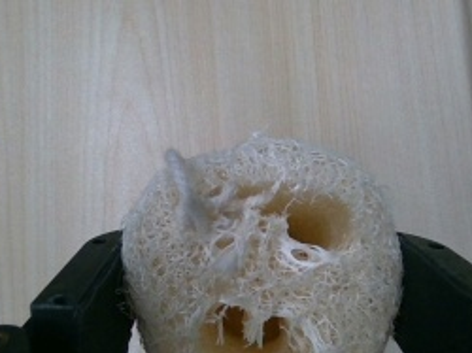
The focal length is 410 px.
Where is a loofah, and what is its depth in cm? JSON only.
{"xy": [263, 257], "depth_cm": 7.1}
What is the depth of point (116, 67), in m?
0.178
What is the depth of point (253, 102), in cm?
17.0
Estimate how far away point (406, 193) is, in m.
0.160
